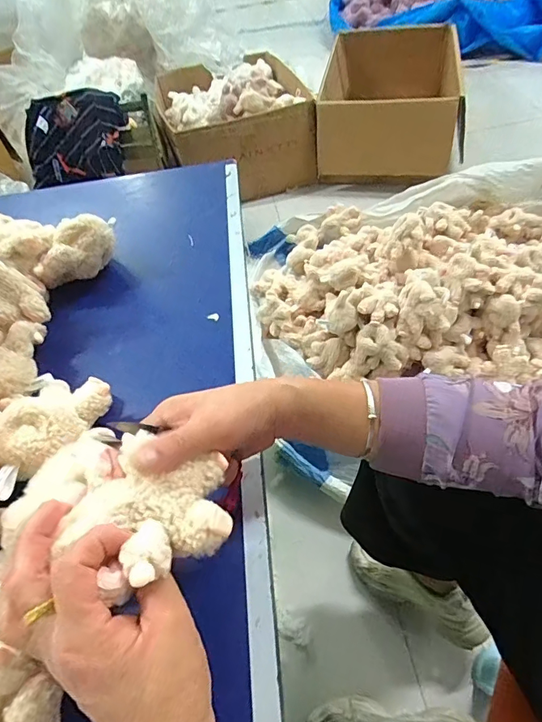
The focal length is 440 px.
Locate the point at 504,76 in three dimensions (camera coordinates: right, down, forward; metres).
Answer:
(1.107, -1.342, 2.051)

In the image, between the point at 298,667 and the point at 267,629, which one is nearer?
the point at 267,629

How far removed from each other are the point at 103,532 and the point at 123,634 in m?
0.05

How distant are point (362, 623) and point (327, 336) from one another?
0.60m

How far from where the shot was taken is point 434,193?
3.999ft

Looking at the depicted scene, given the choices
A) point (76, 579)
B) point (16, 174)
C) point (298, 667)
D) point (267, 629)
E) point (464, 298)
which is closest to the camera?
point (76, 579)

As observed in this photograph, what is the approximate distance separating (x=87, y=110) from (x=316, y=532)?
1.16 meters

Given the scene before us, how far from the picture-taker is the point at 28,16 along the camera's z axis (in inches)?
62.92

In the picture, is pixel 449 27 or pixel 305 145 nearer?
pixel 305 145

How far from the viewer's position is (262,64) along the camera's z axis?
160.8 centimetres

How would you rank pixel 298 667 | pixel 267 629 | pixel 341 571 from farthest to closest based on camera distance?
pixel 341 571 → pixel 298 667 → pixel 267 629

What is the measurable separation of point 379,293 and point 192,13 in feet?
4.25

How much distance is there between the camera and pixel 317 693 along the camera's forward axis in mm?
718

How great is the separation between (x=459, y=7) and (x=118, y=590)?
7.562 feet

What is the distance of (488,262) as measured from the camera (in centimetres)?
99.6

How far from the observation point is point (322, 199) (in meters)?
1.58

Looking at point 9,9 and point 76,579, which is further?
point 9,9

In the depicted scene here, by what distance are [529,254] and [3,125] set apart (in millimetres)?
1932

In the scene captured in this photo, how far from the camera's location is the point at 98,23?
1.69 metres

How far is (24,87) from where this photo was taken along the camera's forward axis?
1.70m

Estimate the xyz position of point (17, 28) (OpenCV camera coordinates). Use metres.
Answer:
(-0.910, -1.197, 1.642)

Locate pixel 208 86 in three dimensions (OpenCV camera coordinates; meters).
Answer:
(-0.229, -1.014, 1.655)

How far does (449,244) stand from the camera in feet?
3.55
